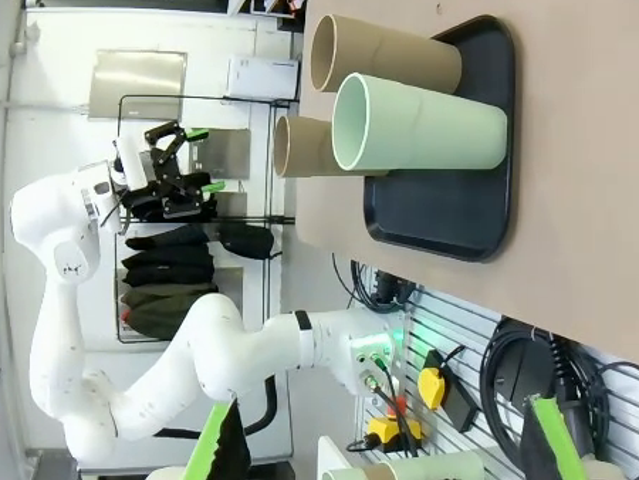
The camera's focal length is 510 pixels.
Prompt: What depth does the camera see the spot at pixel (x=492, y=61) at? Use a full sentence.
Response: From the lens, the spot at pixel (x=492, y=61) is about 0.50 metres away.

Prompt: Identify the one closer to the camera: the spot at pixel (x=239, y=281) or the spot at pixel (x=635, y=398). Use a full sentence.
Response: Out of the spot at pixel (x=239, y=281) and the spot at pixel (x=635, y=398), closest to the camera is the spot at pixel (x=635, y=398).

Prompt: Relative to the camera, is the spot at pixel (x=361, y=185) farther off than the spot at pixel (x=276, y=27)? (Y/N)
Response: N.

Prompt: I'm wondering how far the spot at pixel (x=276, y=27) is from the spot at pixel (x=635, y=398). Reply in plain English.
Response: Straight-line distance, the spot at pixel (x=635, y=398) to the spot at pixel (x=276, y=27): 4.38 metres.

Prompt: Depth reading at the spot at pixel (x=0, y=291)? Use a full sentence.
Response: The spot at pixel (x=0, y=291) has a depth from the camera of 3.62 metres.

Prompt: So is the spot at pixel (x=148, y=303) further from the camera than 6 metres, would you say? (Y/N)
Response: N.

